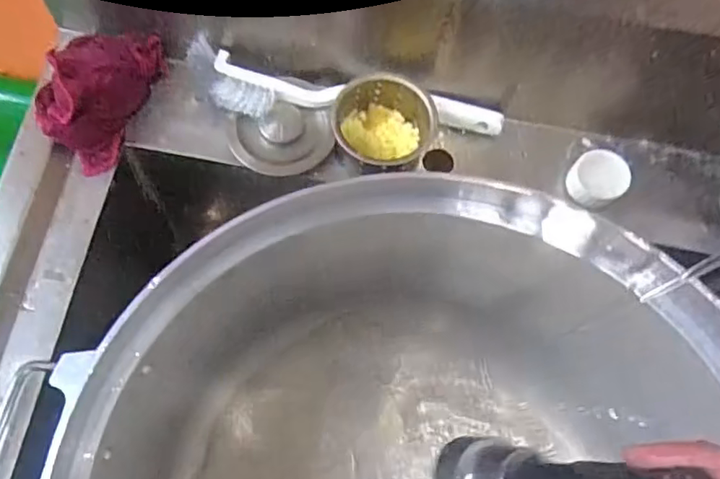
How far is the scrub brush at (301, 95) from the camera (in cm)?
44.2
